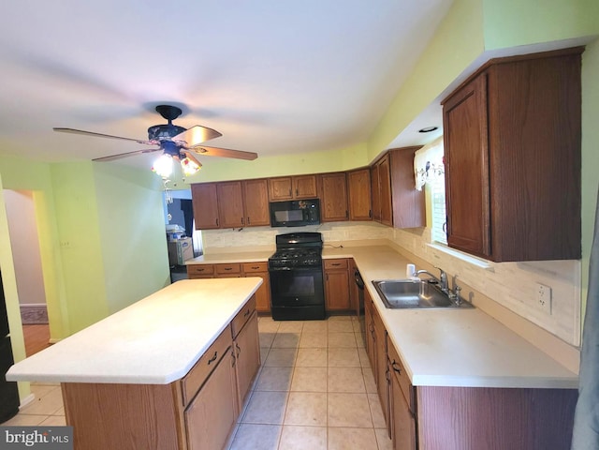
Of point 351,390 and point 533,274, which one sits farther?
point 351,390

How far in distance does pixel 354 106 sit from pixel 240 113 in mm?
928

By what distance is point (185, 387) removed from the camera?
1.20 m

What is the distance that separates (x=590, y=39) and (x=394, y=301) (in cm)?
166

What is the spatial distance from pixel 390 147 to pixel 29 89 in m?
2.58

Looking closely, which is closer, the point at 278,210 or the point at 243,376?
the point at 243,376

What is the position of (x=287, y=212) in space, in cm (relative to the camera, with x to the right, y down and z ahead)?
(-18, -19, 381)

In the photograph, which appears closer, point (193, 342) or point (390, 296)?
point (193, 342)

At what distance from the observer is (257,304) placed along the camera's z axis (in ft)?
12.1

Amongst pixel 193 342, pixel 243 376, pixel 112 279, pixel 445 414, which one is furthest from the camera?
pixel 112 279

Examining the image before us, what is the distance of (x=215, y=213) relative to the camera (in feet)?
13.0

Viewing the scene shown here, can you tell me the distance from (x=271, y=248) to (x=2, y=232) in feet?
9.52

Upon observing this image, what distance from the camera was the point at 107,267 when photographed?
11.2ft

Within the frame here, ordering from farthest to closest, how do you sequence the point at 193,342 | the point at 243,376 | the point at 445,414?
the point at 243,376 > the point at 193,342 > the point at 445,414

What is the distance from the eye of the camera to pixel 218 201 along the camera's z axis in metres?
3.96

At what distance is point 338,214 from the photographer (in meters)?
3.78

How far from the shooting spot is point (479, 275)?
1533 millimetres

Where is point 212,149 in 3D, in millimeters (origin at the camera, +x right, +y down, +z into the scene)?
(-681, -592, 1989)

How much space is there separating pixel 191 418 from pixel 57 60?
187 cm

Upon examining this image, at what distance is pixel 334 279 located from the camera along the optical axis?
138 inches

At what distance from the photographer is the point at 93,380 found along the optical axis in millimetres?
1075

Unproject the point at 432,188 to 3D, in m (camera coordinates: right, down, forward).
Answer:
(1.21, -0.33, 2.30)

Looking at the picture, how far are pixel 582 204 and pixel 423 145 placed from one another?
4.99ft
